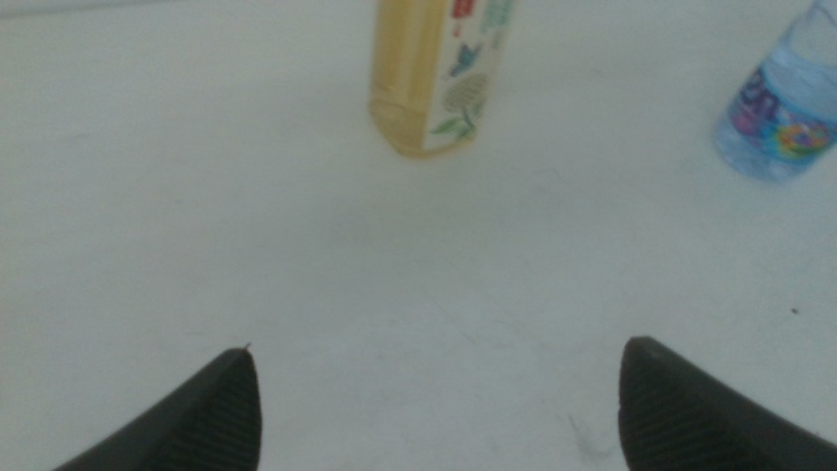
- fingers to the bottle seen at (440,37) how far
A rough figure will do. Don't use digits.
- Eight inches
